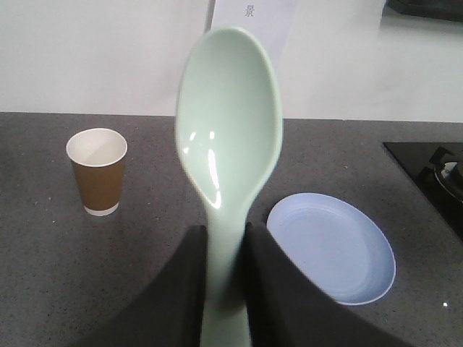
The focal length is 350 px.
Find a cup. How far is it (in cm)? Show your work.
Position in the image: (97, 150)
Edges: (91, 129), (116, 209)
Apparent span = √((116 − 91)² + (209 − 129)²) = 84 px
Real span ≈ 14.4 cm
Distance from the camera = focal length × real span / apparent span = 350 × 14.4 / 84 = 60.0 cm
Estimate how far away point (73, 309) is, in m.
0.482
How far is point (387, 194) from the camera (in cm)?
76.8
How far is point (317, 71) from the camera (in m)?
0.854
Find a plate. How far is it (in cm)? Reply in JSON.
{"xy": [330, 240], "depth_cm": 63.4}
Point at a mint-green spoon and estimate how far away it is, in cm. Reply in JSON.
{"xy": [228, 123], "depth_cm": 13.0}
